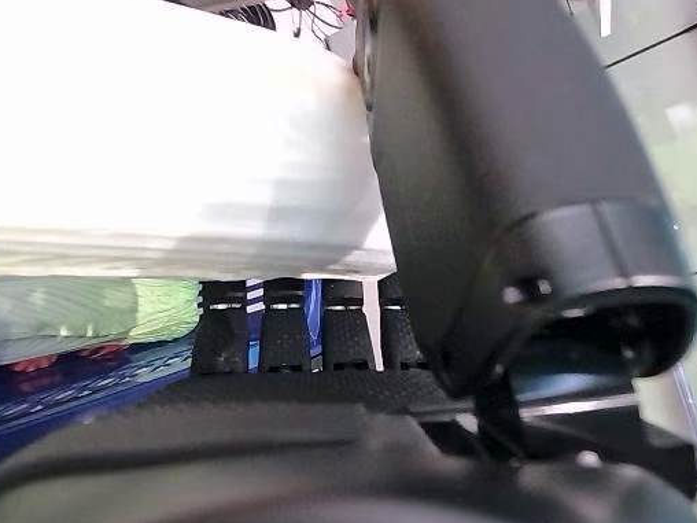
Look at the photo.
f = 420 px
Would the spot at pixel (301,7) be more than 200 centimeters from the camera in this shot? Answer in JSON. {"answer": false}
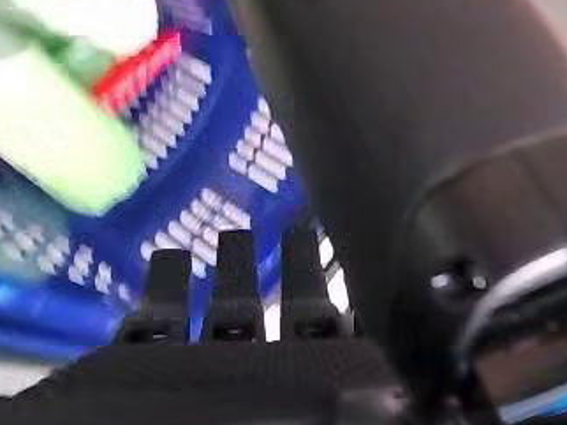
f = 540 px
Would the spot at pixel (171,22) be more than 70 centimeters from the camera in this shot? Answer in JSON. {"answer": false}
